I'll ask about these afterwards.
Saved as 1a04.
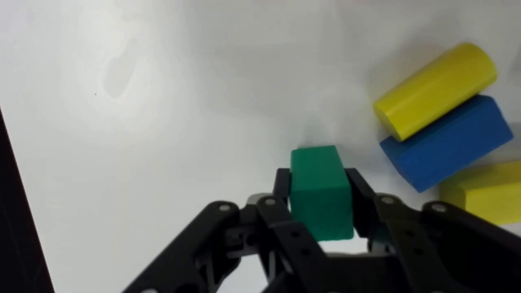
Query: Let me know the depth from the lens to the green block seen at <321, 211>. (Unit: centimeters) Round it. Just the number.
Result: 15
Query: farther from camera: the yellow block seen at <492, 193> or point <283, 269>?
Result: yellow block seen at <492, 193>
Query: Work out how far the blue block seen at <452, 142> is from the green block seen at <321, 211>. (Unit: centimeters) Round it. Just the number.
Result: 9
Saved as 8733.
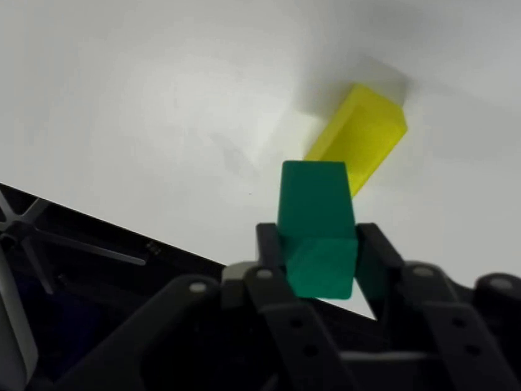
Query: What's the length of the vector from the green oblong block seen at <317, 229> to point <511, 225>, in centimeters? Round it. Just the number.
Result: 17
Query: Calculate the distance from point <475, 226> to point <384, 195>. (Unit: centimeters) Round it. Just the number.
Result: 6
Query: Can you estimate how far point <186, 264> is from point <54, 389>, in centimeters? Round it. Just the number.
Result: 129
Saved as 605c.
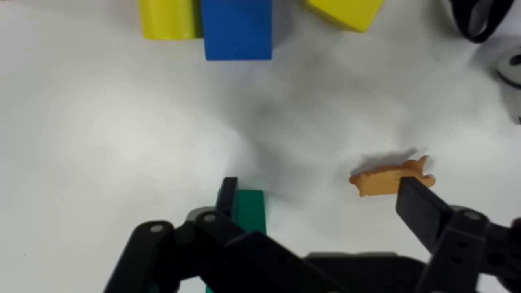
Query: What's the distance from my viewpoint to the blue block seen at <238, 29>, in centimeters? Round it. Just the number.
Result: 13
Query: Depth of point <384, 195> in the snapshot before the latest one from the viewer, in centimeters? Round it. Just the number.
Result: 28
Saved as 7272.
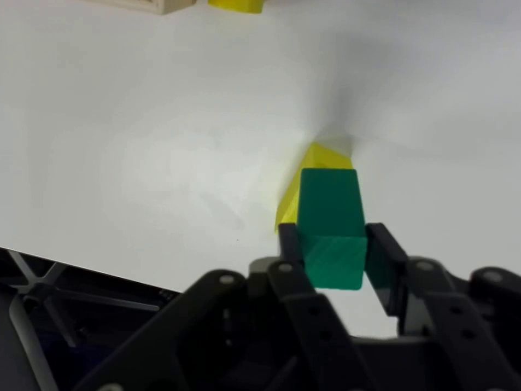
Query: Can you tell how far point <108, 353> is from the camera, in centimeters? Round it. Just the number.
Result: 144
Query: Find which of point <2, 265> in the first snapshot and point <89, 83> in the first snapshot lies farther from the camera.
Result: point <2, 265> in the first snapshot
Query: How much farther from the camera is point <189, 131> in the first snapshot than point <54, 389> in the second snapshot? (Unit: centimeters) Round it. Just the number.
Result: 12
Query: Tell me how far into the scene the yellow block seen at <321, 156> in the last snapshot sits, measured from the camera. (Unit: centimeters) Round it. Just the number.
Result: 25
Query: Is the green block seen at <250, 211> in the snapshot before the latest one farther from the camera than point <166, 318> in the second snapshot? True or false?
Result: True
